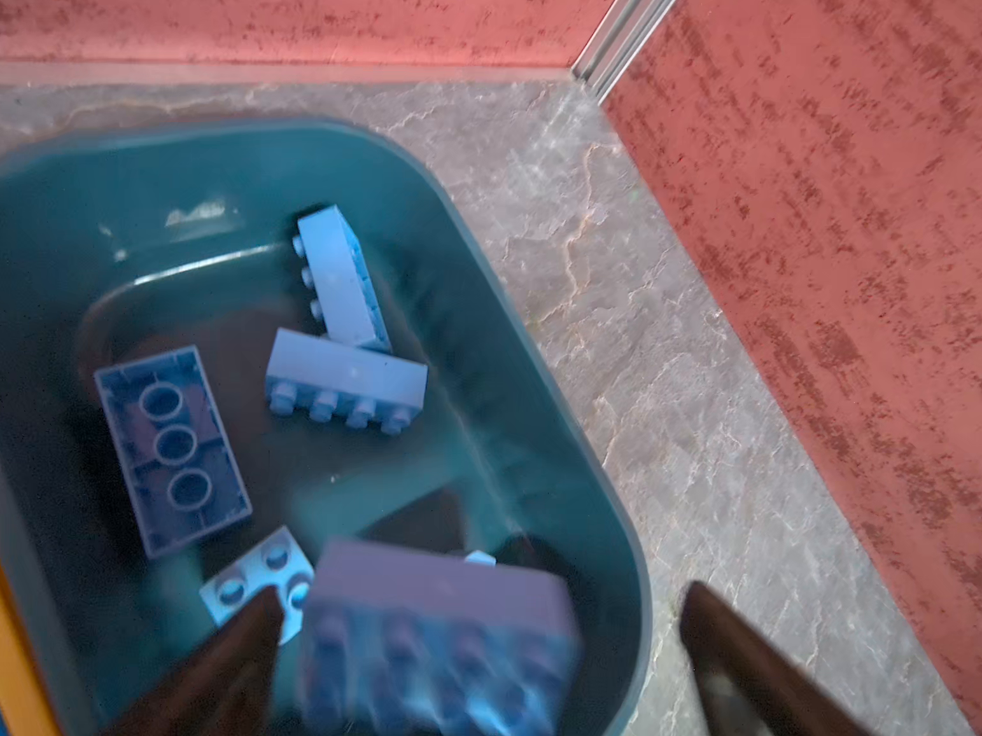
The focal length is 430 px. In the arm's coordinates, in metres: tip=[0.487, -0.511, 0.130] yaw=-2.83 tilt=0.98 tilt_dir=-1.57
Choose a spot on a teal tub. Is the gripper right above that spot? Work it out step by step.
Teal tub: pixel (40, 249)
Going straight down, the gripper lands at: (371, 600)
Error right in the picture ≈ -0.127 m
Error up in the picture ≈ 0.099 m
Picture right, in the arm's axes = (cos(yaw), sin(yaw)) = (cos(-2.83), sin(-2.83)) = (-0.952, -0.307)
Picture up, in the arm's axes = (-sin(yaw), cos(yaw)) = (0.307, -0.952)
Move = error right × picture right + error up × picture up = -0.127 × (-0.952, -0.307) + 0.099 × (0.307, -0.952) = (0.151, -0.055) m
Target = tip + move = (0.487, -0.511) + (0.151, -0.055) = (0.638, -0.566) m
Length of the move = √(0.151² + (-0.055)²) = 0.161 m
Lined up (within 0.02 m)? 0.161 ≥ 0.02, so no
